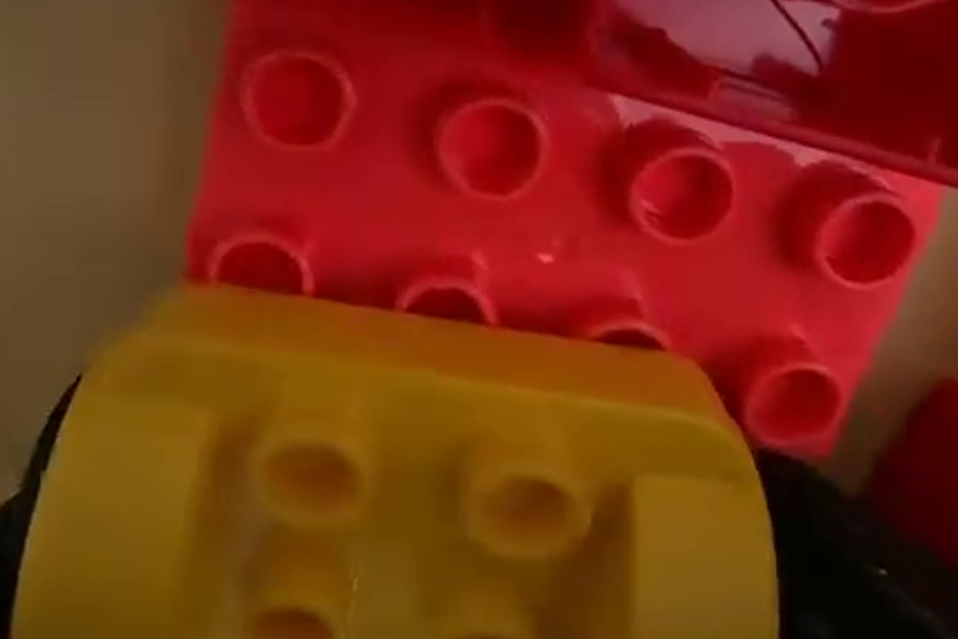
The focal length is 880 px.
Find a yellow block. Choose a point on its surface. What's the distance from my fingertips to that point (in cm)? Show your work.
Where the fingertips would meet: at (423, 510), depth: about 9.5 cm
Yellow block: at (402, 375), depth: about 6.6 cm
Forward = object depth - fingertip depth = 6.6 - 9.5 = -2.9 cm
Right of the fingertips: about -0.2 cm
Down from the fingertips: about -2.1 cm
Straight-line distance = sqrt(forward^2 + right^2 + down^2) = sqrt((-2.9)^2 + (-0.2)^2 + (-2.1)^2) = 3.6 cm
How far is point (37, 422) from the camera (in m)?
0.10
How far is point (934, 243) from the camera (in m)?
0.09
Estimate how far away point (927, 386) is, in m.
0.10
